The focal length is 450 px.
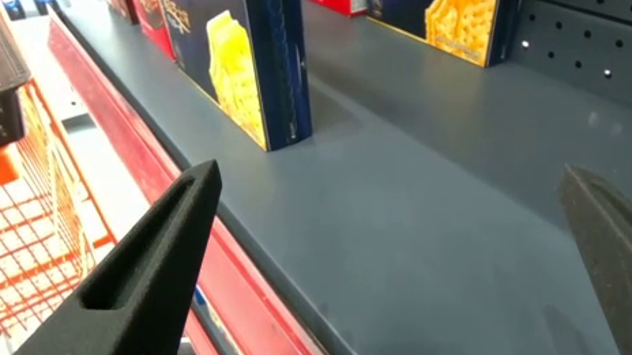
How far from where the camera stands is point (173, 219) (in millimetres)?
101

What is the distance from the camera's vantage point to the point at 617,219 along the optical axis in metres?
0.09

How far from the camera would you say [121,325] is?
0.07 metres

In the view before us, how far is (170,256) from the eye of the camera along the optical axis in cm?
9.2

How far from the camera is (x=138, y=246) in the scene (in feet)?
0.30

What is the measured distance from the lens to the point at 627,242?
0.278 ft

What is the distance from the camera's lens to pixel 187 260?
100mm

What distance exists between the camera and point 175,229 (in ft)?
0.32
